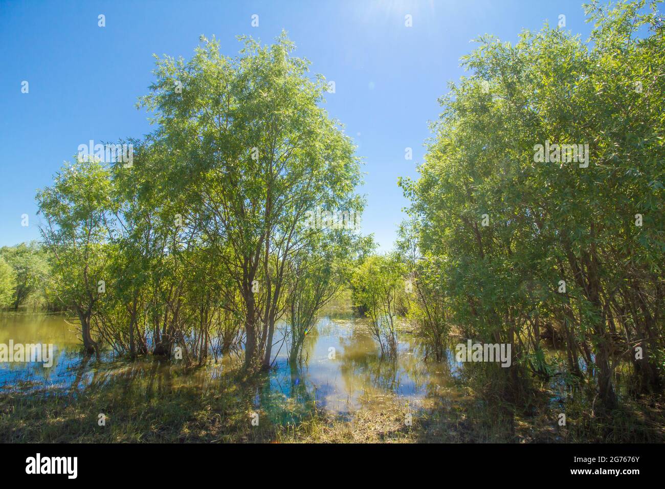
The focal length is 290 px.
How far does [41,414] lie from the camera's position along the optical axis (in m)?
6.77

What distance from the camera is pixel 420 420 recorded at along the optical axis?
7109mm

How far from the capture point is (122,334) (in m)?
13.4

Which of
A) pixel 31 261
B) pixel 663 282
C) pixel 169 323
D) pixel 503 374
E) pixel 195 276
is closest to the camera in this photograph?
pixel 663 282

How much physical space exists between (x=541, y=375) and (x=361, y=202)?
8.17 metres

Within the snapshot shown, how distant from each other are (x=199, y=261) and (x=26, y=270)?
131ft

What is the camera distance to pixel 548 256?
565 cm

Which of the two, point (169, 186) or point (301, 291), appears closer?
point (169, 186)

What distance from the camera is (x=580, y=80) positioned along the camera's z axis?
504 centimetres

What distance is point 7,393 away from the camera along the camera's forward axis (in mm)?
8422

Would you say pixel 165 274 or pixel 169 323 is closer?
pixel 165 274

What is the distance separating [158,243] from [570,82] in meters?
11.9

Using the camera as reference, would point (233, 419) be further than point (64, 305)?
No

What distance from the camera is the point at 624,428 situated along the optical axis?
5.88 metres

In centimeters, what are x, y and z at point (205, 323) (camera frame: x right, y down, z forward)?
(-532, 329, 1209)

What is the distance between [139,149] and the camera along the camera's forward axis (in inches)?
380

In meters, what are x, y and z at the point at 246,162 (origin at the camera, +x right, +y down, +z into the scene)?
(-2.81, -2.67, 9.46)

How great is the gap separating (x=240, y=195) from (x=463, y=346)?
10.7 metres

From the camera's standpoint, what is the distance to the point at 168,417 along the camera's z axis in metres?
6.94

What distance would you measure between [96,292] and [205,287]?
6.44 metres

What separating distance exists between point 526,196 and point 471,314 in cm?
323

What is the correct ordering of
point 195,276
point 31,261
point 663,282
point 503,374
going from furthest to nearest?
1. point 31,261
2. point 195,276
3. point 503,374
4. point 663,282

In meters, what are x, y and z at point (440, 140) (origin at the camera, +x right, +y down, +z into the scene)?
(3.54, -3.41, 9.50)
